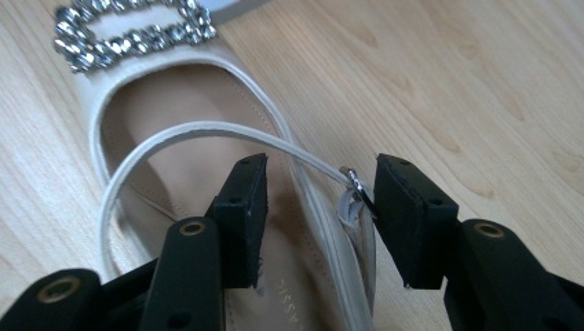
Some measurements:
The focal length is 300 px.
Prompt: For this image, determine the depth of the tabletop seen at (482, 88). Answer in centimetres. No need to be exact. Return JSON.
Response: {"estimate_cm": 20}

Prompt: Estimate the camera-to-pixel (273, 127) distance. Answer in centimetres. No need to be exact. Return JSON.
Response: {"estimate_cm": 16}

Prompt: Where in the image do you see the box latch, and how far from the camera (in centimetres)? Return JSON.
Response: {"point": null, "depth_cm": null}

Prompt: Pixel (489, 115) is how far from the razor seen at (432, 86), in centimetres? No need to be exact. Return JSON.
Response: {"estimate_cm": null}

